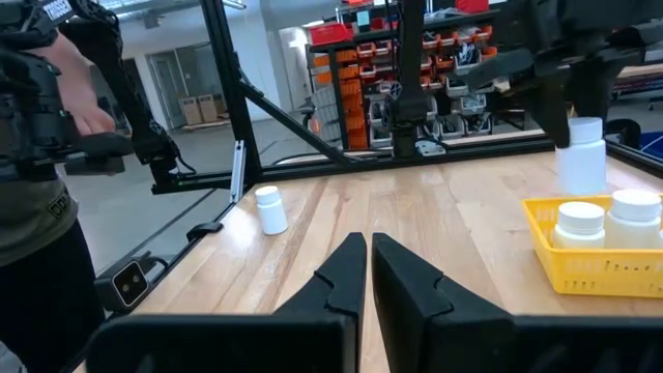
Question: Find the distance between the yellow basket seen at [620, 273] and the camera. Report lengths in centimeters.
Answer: 29.3 centimeters.

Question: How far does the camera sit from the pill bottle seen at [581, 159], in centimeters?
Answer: 32.5 centimeters.

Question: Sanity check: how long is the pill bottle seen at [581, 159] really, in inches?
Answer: 3.0 inches.

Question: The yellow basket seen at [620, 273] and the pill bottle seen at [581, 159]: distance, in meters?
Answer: 0.109 meters.

